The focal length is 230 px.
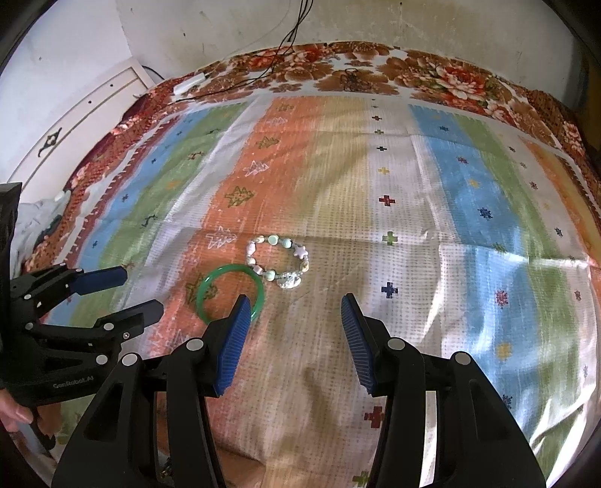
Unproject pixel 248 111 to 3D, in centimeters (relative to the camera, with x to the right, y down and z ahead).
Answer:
(-11.7, -30.6, 45.4)

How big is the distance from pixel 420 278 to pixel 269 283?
14.8 cm

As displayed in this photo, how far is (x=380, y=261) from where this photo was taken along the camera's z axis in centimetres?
21.6

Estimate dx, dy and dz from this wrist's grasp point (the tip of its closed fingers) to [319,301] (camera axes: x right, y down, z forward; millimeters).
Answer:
(17, 14, 76)

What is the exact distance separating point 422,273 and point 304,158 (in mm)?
227

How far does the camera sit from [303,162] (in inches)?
12.60

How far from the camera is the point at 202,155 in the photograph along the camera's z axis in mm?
377

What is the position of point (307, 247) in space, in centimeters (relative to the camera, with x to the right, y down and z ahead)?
(0.8, 0.2, 23.8)

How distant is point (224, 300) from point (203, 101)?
65.6cm

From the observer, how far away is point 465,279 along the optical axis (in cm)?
18.7

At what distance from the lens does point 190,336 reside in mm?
200

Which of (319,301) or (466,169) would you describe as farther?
(466,169)

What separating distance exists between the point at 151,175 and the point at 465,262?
0.526 metres

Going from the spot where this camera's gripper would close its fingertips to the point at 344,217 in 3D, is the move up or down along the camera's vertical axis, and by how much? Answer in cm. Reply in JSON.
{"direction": "up", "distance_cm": 6.8}

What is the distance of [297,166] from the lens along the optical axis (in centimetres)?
31.7

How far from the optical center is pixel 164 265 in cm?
25.0

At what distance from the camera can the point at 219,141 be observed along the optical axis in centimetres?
39.5

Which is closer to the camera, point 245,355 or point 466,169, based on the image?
point 245,355

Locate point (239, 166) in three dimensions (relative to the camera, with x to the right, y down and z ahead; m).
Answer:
(-0.094, -0.124, 0.339)

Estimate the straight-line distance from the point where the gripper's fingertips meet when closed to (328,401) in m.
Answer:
0.095

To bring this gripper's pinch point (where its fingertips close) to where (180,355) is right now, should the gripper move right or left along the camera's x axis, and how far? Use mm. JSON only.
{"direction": "left", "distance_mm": 44}

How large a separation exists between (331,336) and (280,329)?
4.6 cm

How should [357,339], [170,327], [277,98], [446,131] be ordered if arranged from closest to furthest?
[357,339] → [170,327] → [446,131] → [277,98]

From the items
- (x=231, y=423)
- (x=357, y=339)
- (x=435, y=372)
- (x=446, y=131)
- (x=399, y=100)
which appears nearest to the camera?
(x=435, y=372)

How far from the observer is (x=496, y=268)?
0.186m

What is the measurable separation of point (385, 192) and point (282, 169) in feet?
0.484

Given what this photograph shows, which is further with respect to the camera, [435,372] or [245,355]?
[245,355]
